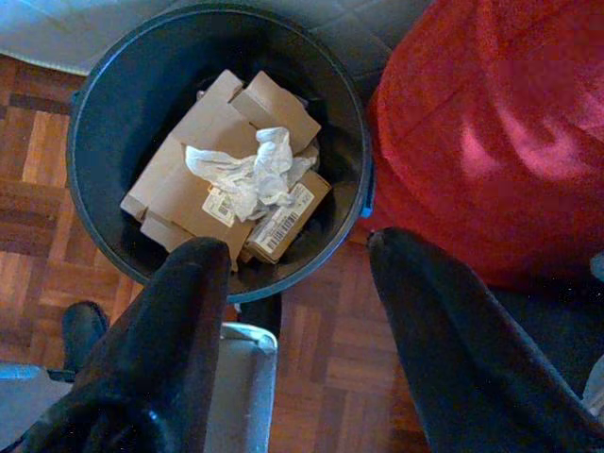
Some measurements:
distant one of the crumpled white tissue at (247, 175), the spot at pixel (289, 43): the crumpled white tissue at (247, 175)
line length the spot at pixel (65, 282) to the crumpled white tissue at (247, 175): 39.5 centimeters
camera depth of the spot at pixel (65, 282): 65.0 centimeters
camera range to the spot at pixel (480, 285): 7.1 centimeters
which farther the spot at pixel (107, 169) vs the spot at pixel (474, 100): the spot at pixel (107, 169)
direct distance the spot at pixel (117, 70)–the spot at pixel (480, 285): 40.7 centimeters
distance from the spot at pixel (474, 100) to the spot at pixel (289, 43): 22.4 centimeters
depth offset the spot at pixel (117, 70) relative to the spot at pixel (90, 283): -27.2 centimeters
